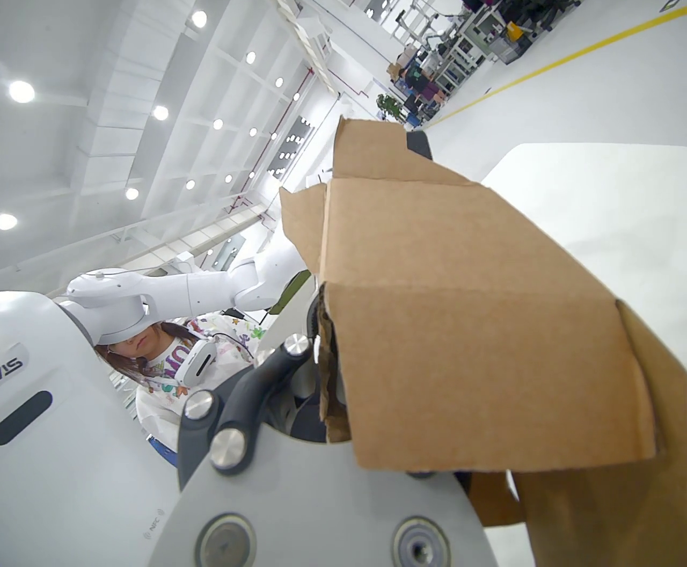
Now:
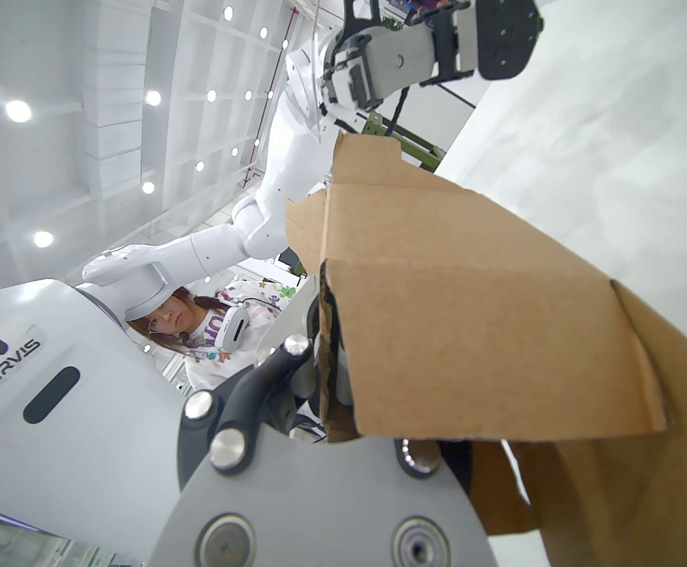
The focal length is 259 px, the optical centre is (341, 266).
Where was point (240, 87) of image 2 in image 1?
[247, 123]
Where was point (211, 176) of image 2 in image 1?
[199, 196]
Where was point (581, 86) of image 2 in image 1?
[539, 226]
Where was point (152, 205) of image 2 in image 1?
[131, 211]
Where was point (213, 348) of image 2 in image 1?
[171, 381]
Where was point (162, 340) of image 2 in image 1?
[118, 363]
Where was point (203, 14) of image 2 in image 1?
[227, 52]
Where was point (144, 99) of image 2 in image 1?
[151, 112]
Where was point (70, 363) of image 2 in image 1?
[45, 387]
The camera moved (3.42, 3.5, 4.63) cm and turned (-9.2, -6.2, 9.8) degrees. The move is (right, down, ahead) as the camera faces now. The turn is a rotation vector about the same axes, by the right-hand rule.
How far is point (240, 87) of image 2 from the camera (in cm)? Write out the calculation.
In image 1: (247, 123)
Lens distortion: small
Corrected for the turn = (247, 123) rotated by (9.2, 6.2, -9.8) degrees = (242, 88)
Parallax in x = 242 − 240 = 2 px, too small to triangulate
Depth by eye ≈ 498.6 cm
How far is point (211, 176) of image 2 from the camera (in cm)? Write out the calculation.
In image 1: (199, 196)
Lens distortion: small
Corrected for the turn = (199, 196) rotated by (9.2, 6.2, -9.8) degrees = (215, 178)
Parallax in x = 215 − 211 = 4 px, too small to triangulate
Depth by eye ≈ 556.7 cm
